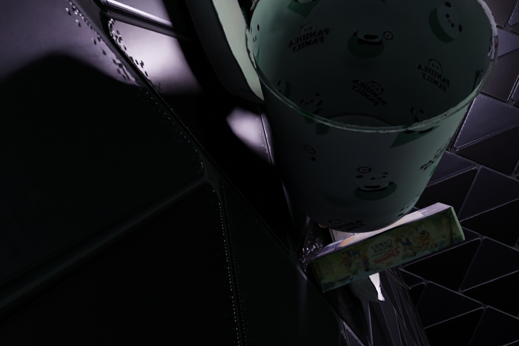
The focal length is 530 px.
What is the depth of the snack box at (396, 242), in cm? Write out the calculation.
Endpoints: (315, 273), (458, 219)
Real span ≈ 20.1 cm
Span in pixels = √((458 - 315)² + (273 - 219)²) = 153 px
Distance from the camera = focal length · real span / span in pixels = 530 · 20.1 / 153 = 69.6 cm
